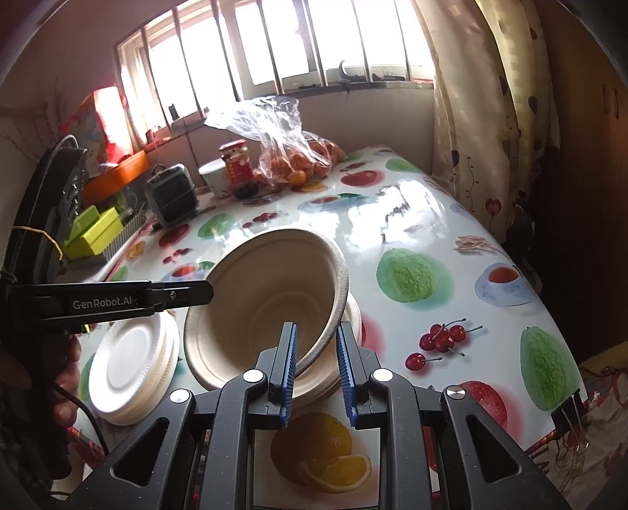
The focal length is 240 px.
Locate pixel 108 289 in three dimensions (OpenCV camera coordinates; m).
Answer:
(-0.092, 0.010, 0.079)

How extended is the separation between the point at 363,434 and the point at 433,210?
335 millimetres

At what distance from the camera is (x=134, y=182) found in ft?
2.080

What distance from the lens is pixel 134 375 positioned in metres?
0.215

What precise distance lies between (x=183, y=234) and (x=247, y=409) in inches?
19.91

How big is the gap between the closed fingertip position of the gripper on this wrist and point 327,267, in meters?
0.050

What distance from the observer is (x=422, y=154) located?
70.0 cm

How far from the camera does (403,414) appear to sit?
56 mm

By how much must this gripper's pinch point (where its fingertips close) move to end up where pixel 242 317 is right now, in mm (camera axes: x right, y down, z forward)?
(-59, 5, 59)

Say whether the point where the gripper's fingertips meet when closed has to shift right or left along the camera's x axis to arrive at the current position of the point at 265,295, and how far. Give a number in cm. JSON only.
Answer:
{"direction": "left", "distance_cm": 4.0}

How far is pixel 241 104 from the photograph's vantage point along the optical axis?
0.492 meters

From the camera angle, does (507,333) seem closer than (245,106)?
Yes

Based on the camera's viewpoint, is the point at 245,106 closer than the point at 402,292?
No

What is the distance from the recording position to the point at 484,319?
7.73 inches

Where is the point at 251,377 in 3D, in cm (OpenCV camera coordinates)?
(-2.1, 3.8, 7.5)

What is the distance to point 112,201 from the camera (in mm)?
594

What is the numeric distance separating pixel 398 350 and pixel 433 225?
0.207 meters

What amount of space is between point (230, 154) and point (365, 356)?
1.705 feet

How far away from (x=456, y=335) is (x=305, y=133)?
0.561 meters

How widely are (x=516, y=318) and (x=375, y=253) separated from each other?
0.197 metres

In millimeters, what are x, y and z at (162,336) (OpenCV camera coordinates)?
(-164, 76, 219)

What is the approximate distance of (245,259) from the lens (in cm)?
19.2

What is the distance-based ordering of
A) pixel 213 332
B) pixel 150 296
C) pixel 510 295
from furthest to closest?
pixel 510 295 → pixel 213 332 → pixel 150 296

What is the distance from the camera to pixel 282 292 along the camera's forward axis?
0.643 feet

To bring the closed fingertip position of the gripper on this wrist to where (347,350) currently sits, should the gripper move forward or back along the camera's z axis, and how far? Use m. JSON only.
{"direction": "back", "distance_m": 0.034}

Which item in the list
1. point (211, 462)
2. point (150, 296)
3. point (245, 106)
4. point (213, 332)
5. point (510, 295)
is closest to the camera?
point (211, 462)

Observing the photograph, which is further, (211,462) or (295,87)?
(295,87)
